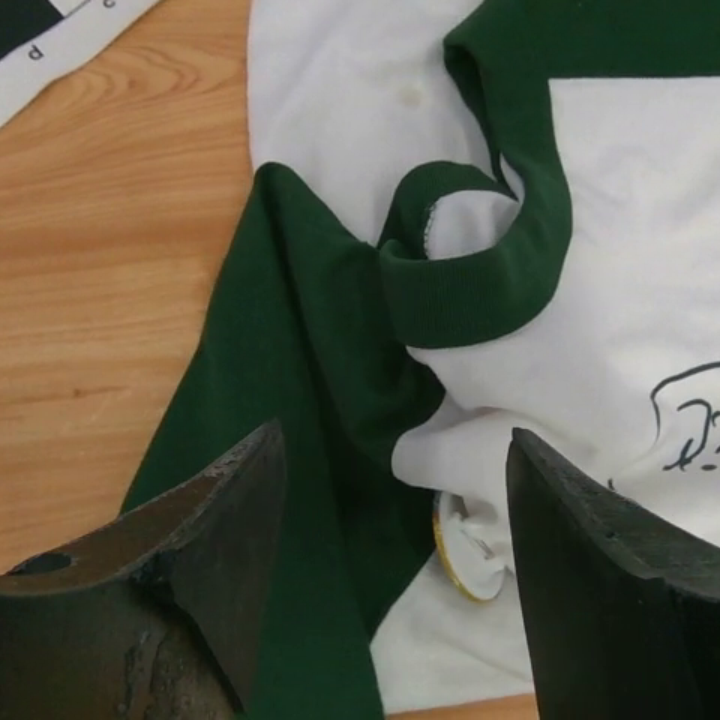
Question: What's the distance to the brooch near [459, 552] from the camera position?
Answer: 0.220m

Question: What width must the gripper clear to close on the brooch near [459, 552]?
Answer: 0.017m

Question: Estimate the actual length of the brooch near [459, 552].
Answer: 0.038m

